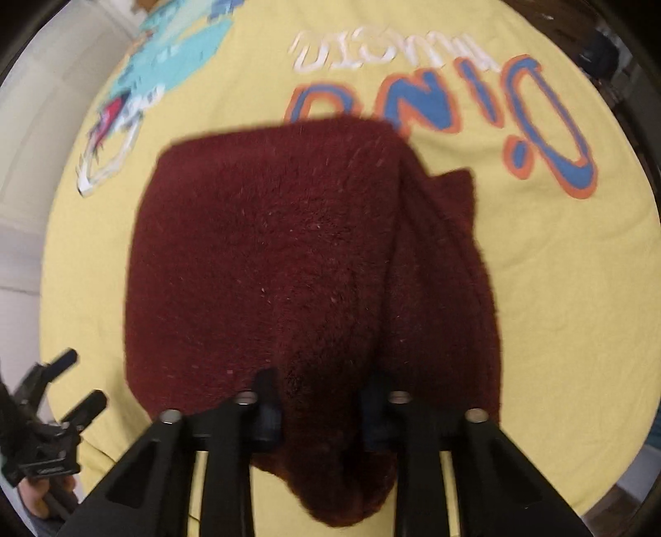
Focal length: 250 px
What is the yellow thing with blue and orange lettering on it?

Printed yellow fabric

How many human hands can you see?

One hand is partly visible.

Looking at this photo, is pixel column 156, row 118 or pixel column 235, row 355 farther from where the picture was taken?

Pixel column 156, row 118

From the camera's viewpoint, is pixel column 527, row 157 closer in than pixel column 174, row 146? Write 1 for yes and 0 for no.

1

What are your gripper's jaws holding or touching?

They are pinching a fuzzy maroon cloth.

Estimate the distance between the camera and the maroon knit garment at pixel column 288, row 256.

0.120 m

